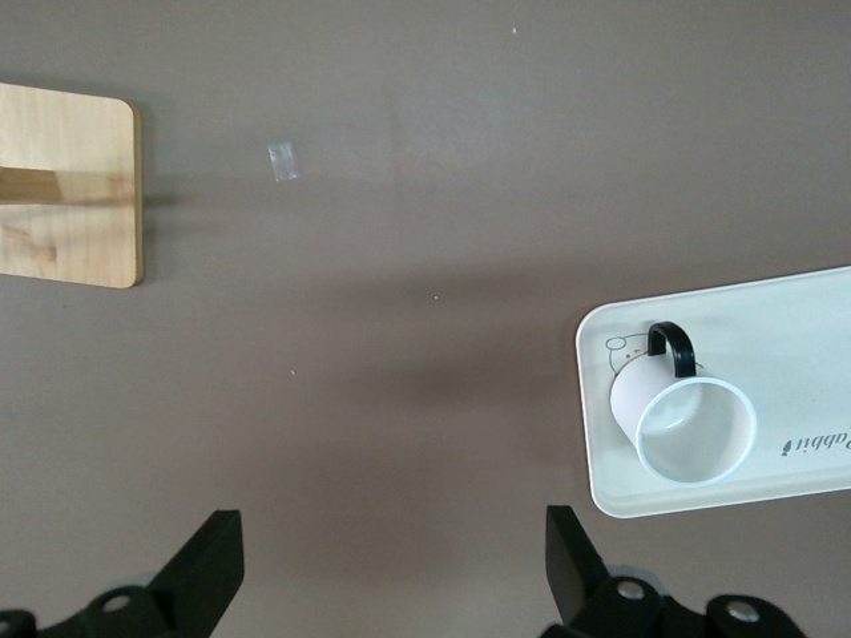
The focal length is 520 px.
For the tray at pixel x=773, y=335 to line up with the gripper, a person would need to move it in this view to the left.
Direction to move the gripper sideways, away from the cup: left.
